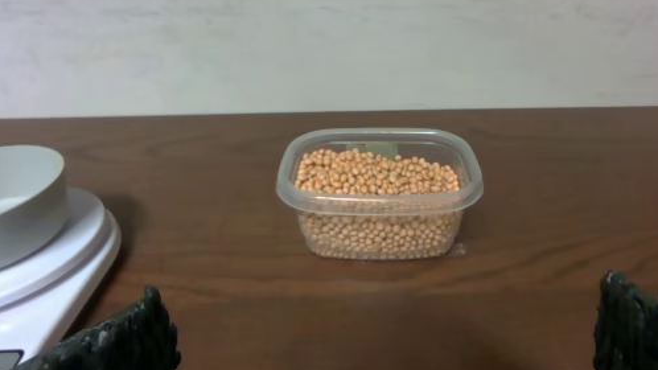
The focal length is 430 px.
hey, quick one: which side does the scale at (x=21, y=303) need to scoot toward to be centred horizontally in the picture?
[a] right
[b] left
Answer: a
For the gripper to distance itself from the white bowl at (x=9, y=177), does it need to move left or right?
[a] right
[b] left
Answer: a
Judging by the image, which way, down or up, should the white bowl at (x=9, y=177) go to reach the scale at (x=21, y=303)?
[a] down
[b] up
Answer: a
